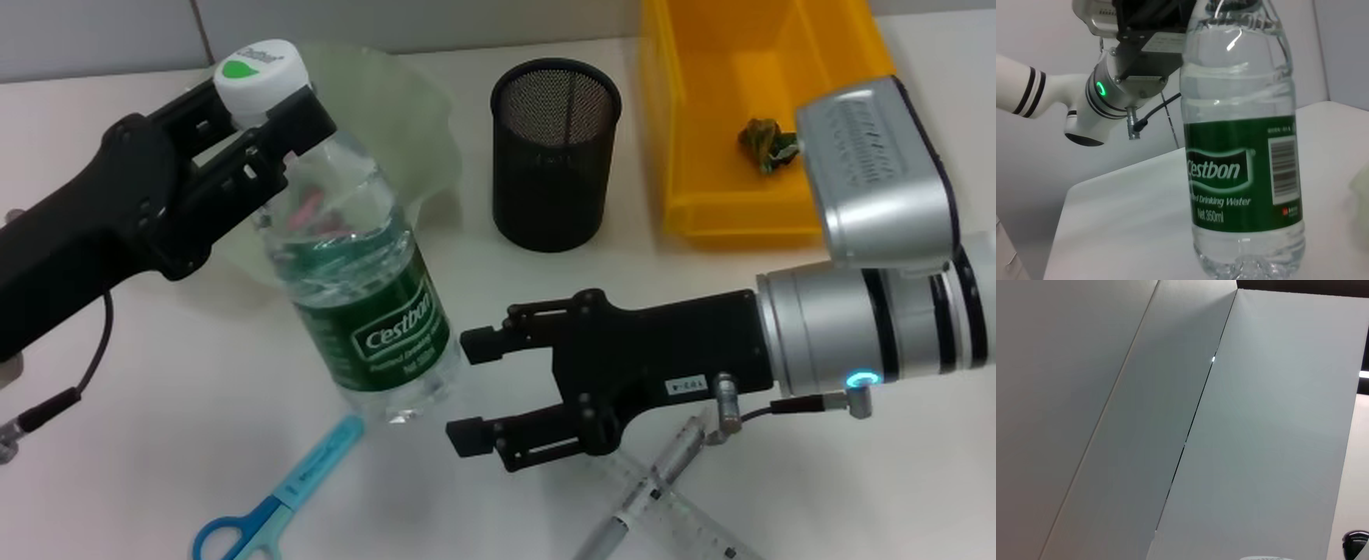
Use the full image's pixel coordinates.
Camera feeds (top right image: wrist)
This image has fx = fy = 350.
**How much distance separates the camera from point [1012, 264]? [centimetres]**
approx. 134.1 cm

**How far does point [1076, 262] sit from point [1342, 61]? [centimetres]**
approx. 59.7 cm

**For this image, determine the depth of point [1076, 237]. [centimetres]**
approx. 52.6 cm

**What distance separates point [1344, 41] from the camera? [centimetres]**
approx. 67.4 cm

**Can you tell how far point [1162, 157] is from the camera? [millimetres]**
approx. 742 mm

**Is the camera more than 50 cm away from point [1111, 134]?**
yes

